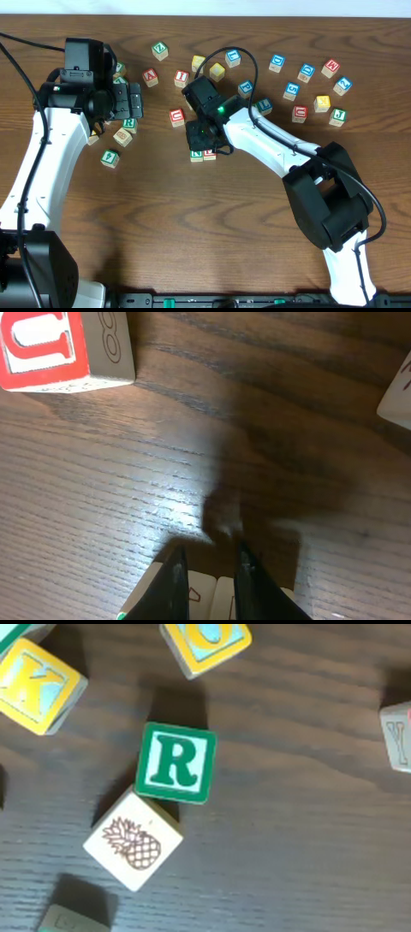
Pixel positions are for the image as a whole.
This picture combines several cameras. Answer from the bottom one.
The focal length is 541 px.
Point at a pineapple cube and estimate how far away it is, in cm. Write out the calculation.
Pixel: (134, 841)
Edges: (107, 869), (161, 808)
Span in pixels = √((161 − 107)² + (869 − 808)²) = 81 px
Physical span ≈ 3.3 cm
Depth = focal length × physical span ÷ span in pixels = 541 × 3.3 ÷ 81 = 22.0 cm
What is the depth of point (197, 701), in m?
0.25
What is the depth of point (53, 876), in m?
0.25
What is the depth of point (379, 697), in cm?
25.8
